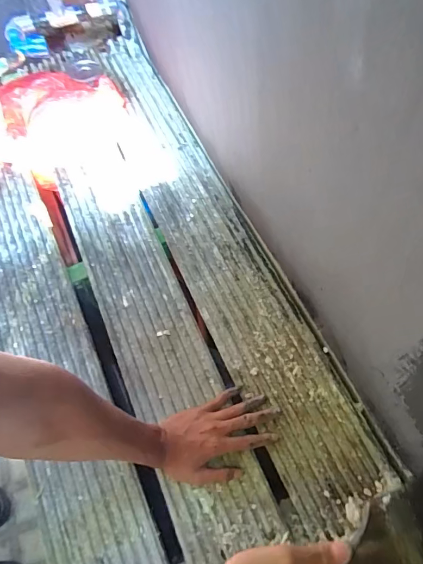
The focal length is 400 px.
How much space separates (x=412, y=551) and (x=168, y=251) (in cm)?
56.3

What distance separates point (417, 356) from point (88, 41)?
1.00 metres

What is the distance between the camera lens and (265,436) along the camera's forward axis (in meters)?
0.56

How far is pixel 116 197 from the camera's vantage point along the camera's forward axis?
0.81 meters

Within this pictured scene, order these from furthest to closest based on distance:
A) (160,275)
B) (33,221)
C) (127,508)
(33,221), (160,275), (127,508)

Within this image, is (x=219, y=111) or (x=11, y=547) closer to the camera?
(x=11, y=547)

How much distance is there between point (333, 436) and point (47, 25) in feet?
3.14

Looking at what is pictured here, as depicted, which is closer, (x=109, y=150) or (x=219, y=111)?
(x=109, y=150)

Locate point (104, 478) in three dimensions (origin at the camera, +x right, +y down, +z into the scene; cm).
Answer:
(-15.2, 28.5, 60.1)

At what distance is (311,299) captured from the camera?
558 millimetres

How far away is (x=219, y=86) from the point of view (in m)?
1.18

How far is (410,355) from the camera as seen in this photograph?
0.34 meters

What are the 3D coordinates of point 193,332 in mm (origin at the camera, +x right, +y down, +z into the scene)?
(-26, 83, 664)

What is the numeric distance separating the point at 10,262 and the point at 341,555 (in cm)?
70.1

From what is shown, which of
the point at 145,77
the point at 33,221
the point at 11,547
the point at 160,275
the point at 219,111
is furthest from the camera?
the point at 219,111

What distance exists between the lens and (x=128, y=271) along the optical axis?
2.404ft

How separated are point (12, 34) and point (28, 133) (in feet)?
0.62

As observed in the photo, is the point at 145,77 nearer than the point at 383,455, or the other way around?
the point at 383,455

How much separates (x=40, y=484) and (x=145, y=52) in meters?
0.89

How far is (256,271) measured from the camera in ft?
2.20

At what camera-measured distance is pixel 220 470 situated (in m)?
0.56

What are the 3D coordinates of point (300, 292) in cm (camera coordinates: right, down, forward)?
(13.7, 1.6, 59.8)

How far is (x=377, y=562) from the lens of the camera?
327mm
